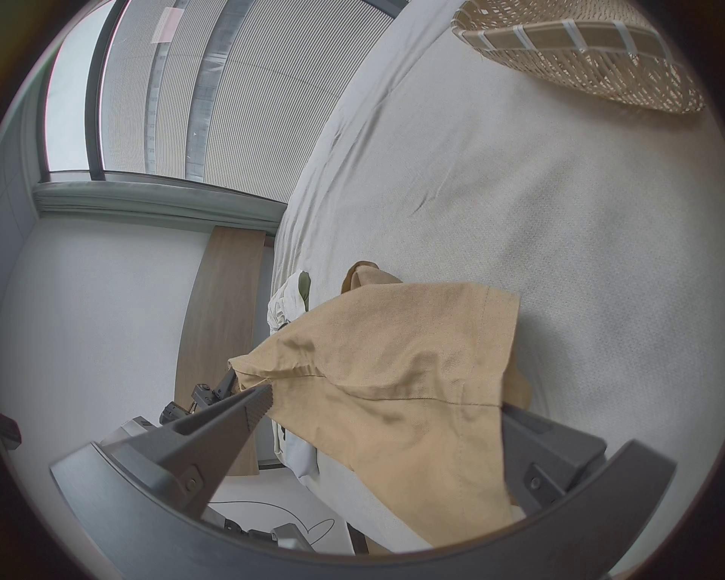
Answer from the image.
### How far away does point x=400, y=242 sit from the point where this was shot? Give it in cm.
23.0 centimetres

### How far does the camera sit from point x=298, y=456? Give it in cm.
37.4 centimetres

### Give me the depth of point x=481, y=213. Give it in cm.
14.3 centimetres

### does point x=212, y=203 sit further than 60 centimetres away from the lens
Yes

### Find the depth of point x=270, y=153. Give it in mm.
972 millimetres

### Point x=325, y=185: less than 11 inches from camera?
No

